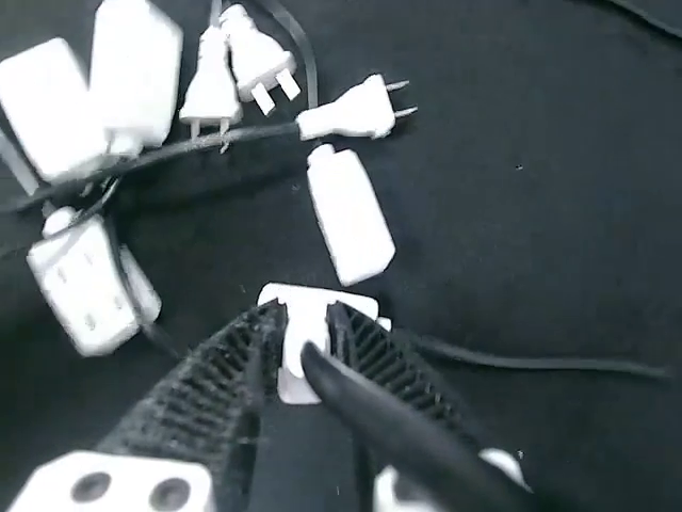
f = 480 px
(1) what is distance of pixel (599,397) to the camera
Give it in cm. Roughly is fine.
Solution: 22 cm.
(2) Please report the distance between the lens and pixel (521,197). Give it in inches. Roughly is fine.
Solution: 9 in.
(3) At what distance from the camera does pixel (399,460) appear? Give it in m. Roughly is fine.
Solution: 0.08 m.
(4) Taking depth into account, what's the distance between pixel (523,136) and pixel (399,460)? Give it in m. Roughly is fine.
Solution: 0.19 m.
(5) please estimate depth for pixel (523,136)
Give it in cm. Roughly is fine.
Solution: 23 cm.
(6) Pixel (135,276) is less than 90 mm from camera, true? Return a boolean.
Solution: False
